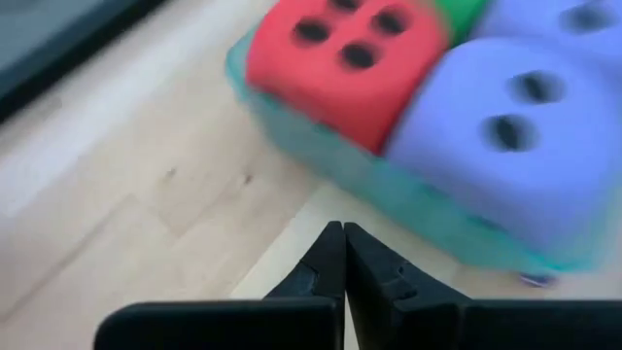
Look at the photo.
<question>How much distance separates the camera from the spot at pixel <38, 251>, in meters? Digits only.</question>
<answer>0.181</answer>
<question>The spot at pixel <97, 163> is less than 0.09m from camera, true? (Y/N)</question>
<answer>N</answer>
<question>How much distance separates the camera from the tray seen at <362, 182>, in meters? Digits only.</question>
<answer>0.168</answer>
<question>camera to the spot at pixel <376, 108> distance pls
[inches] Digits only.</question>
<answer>4.9</answer>
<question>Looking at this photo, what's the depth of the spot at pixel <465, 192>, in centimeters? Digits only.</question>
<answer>11.8</answer>
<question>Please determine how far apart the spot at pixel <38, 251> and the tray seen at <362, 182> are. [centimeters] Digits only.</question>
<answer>19.1</answer>
